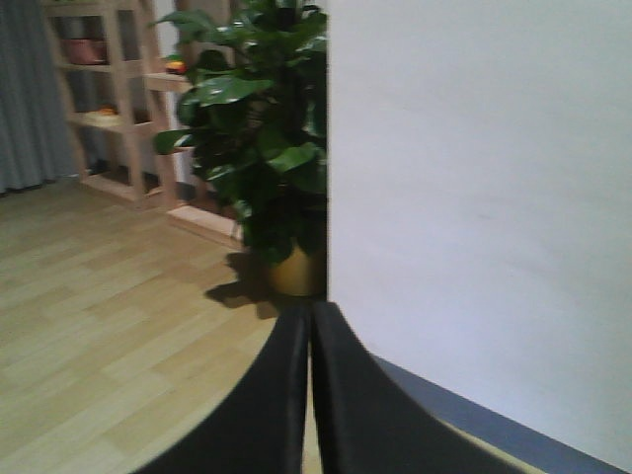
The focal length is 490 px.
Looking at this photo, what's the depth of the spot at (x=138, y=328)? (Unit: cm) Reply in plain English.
The spot at (x=138, y=328) lies at roughly 179.2 cm from the camera.
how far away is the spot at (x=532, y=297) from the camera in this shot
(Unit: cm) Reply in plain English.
The camera is separated from the spot at (x=532, y=297) by 111.9 cm.
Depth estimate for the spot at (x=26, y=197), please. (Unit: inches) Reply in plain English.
The spot at (x=26, y=197) lies at roughly 124.8 in from the camera.
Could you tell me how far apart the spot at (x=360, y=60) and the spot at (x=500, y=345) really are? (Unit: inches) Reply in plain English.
The segment joining the spot at (x=360, y=60) and the spot at (x=500, y=345) has a length of 30.5 in.
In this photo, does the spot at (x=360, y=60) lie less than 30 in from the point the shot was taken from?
no
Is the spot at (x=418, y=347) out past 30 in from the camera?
yes
